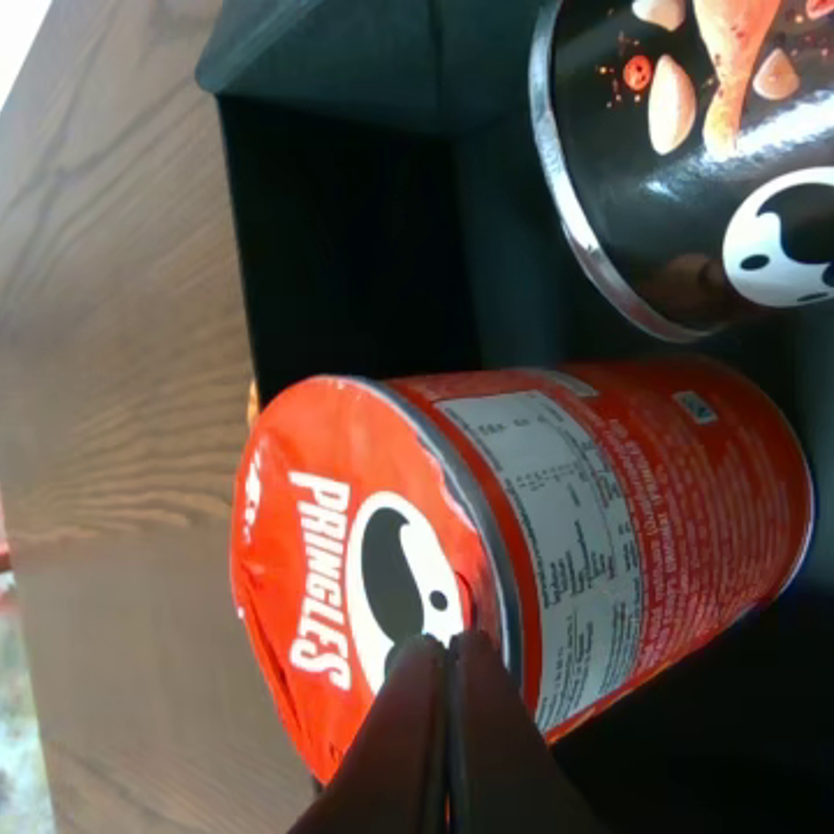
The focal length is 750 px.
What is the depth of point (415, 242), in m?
0.214
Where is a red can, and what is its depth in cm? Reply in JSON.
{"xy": [566, 508], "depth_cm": 10.8}
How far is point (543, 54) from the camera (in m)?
0.117
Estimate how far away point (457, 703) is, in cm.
7.5
